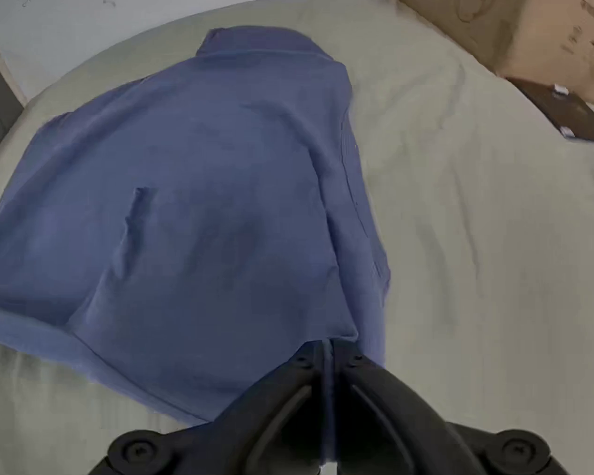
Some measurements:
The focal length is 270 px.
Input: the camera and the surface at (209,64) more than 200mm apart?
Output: Yes.
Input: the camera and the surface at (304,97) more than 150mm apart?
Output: Yes.
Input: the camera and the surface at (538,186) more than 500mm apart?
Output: No.
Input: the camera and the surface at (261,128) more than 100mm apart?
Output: Yes.
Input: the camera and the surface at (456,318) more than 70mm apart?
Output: Yes.
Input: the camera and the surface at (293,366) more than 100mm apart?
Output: No.
